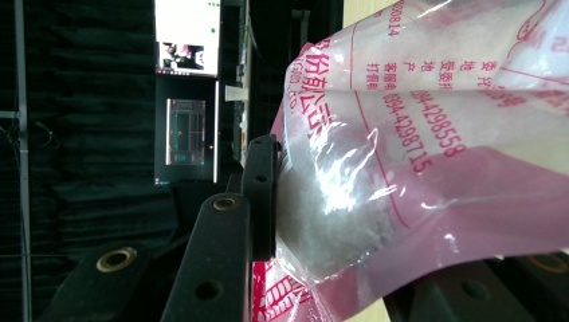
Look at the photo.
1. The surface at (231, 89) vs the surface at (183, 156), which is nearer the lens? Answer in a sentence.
Of the surface at (231, 89) and the surface at (183, 156), the one in front from the camera's view is the surface at (231, 89).
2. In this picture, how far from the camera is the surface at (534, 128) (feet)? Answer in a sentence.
The surface at (534, 128) lies at roughly 0.2 ft from the camera.
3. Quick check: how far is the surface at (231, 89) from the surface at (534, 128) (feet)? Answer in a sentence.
The surface at (534, 128) lies at a distance from the surface at (231, 89) of about 4.9 ft.
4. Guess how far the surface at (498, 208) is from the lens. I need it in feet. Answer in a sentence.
Along the camera's viewing axis, the surface at (498, 208) is 0.2 ft out.
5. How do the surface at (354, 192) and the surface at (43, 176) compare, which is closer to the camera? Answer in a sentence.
Between the surface at (354, 192) and the surface at (43, 176), the one closer to the camera is the surface at (354, 192).
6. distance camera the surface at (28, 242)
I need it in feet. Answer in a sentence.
The camera depth at the surface at (28, 242) is 6.8 ft.
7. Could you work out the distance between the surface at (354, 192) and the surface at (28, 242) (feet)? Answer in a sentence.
The estimated distance from the surface at (28, 242) to the surface at (354, 192) is 9.2 ft.
